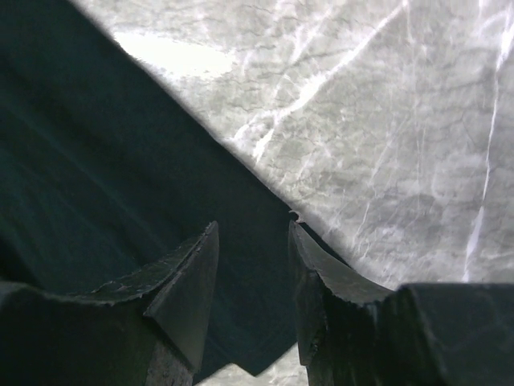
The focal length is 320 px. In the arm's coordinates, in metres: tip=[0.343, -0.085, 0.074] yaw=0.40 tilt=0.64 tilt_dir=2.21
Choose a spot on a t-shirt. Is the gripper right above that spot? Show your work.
T-shirt: at (96, 160)
Spot straight below the gripper: (272, 195)
Offset right in the picture ≈ -0.126 m
Offset up in the picture ≈ 0.021 m
Picture right, in the arm's axes = (cos(yaw), sin(yaw)) = (cos(0.40), sin(0.40)) = (0.921, 0.389)
Picture up, in the arm's axes = (-sin(yaw), cos(yaw)) = (-0.389, 0.921)
Move = offset right · picture right + offset up · picture up = -0.126 · (0.921, 0.389) + 0.021 · (-0.389, 0.921) = (-0.124, -0.030) m
Goal = tip + move = (0.343, -0.085) + (-0.124, -0.030) = (0.219, -0.115) m
Length of the move = √((-0.124)² + (-0.030)²) = 0.128 m
Lined up (within 0.02 m)? 0.128 ≥ 0.02, so no
